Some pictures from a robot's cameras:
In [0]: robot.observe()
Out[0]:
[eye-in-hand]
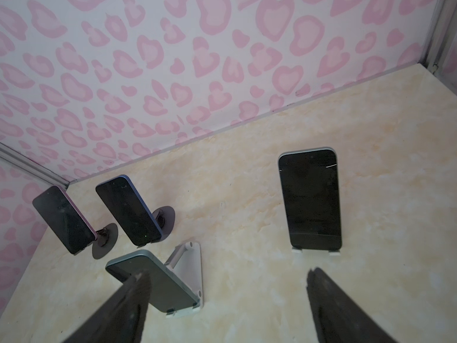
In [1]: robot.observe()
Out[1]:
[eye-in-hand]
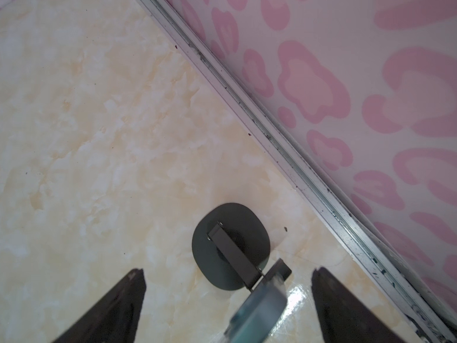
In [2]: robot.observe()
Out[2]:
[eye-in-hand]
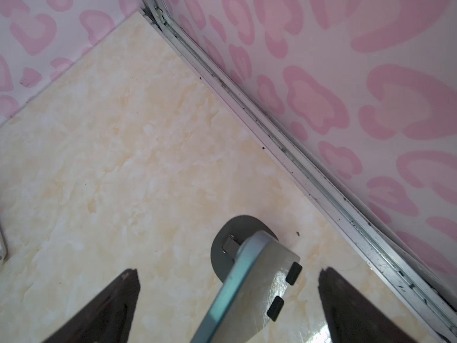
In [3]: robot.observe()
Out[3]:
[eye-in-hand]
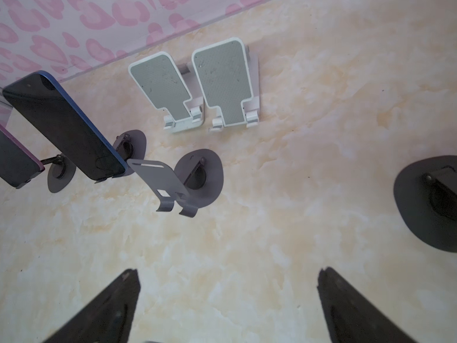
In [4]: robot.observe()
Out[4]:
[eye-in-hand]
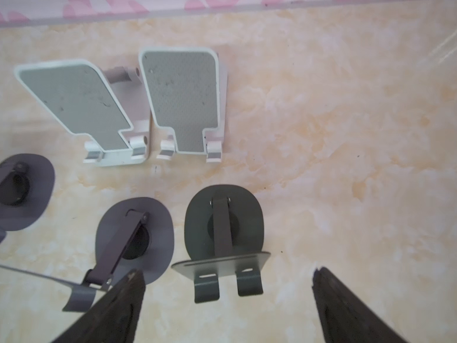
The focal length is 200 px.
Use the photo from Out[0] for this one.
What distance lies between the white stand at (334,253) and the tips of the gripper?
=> From the fingertips, the distance to the white stand at (334,253) comes to 276 mm.
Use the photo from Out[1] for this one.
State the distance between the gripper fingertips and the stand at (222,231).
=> The stand at (222,231) lies roughly 107 mm from the fingertips.
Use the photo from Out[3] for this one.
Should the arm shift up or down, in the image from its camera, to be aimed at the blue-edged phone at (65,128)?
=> Per the wrist feed, pointing the jaws at the blue-edged phone at (65,128) needs a move up.
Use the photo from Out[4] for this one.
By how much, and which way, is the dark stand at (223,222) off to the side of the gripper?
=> The lateral shift required before the jaws line up with the dark stand at (223,222) is 1 mm left.
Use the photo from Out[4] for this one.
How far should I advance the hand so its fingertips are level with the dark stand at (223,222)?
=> The forward distance from the fingertips along the approach axis to the dark stand at (223,222) is 78 mm.
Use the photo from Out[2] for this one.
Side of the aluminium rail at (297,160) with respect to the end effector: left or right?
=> To grasp the aluminium rail at (297,160), the jaws have to slide right.
